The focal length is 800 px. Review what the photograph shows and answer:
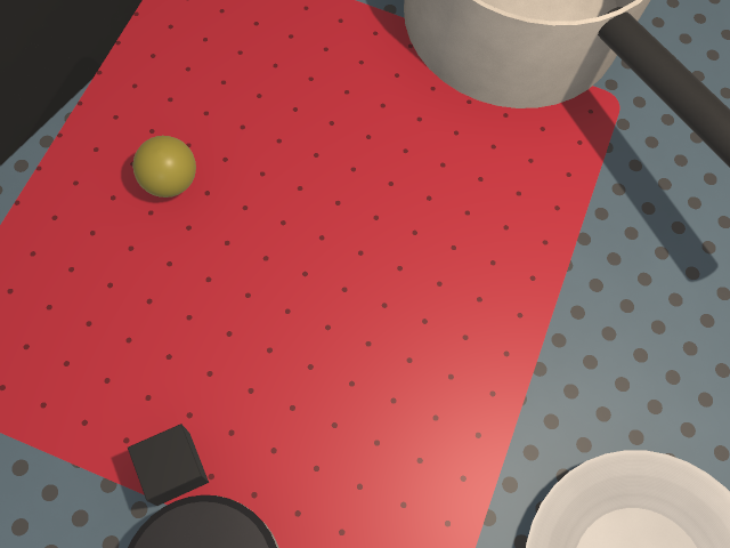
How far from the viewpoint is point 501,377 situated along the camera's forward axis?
0.50 m

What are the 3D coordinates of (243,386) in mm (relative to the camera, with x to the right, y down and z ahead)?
(-75, 69, 494)

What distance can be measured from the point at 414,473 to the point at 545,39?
278 millimetres

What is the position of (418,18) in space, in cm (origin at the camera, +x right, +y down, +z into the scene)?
(3.7, -17.7, 55.9)

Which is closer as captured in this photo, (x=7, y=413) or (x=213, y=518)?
(x=213, y=518)

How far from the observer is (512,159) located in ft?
1.84

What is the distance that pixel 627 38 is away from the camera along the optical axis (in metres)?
0.48

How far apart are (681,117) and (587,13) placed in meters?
0.17

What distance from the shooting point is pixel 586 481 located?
468 mm

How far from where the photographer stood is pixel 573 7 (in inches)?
23.81

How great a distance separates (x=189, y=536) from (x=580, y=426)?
240mm

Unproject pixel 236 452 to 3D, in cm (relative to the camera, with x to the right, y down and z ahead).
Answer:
(-7.7, 10.6, 47.9)

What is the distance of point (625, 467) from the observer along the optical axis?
0.47 meters

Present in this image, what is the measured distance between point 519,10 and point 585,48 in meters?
0.10

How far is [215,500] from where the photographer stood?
1.431 feet

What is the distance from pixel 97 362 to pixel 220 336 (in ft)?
0.25

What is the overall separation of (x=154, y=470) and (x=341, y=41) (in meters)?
0.33

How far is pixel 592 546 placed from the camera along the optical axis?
46.6cm

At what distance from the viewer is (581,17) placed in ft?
1.97

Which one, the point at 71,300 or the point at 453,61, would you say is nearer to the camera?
the point at 71,300

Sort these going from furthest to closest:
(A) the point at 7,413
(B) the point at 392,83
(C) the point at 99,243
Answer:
(B) the point at 392,83
(C) the point at 99,243
(A) the point at 7,413

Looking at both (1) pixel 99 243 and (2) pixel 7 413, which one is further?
(1) pixel 99 243

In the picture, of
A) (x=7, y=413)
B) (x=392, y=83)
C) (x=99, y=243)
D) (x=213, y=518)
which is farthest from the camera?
(x=392, y=83)
